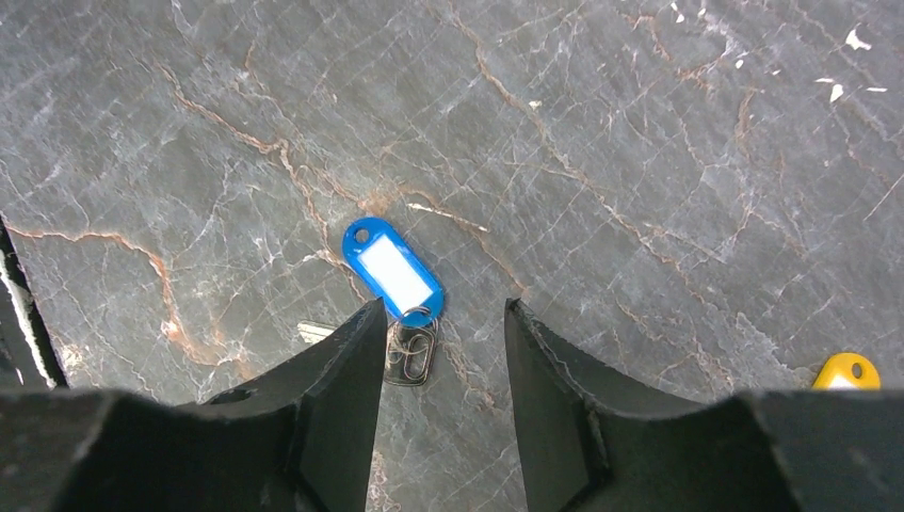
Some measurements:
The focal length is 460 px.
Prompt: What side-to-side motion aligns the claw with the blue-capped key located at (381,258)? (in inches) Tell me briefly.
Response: About 1.0 inches to the left.

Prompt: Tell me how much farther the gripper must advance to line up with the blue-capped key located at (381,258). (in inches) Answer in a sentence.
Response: It's 1.1 inches.

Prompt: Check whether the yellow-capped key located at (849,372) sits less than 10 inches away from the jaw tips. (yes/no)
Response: Yes.

